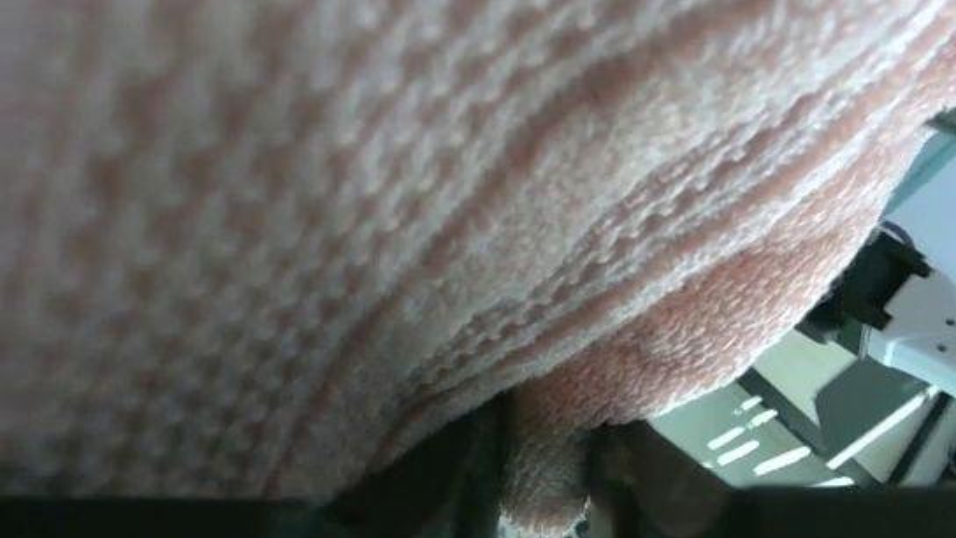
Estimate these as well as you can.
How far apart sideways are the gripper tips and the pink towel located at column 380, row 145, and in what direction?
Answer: Left: 1.3 cm
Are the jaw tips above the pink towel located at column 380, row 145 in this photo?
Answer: No
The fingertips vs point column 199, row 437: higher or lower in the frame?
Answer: Higher
